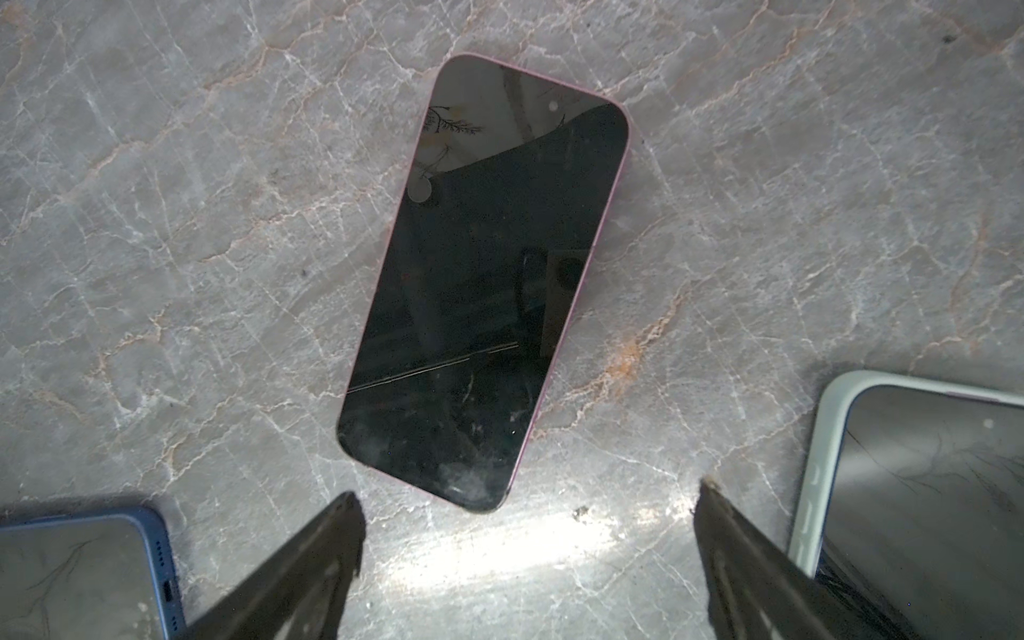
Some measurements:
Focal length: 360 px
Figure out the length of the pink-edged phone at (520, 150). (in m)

roughly 0.145 m

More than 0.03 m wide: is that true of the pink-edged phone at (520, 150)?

yes

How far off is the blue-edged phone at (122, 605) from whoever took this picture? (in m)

roughly 0.153 m

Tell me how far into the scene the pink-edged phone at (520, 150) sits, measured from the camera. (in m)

roughly 0.125 m

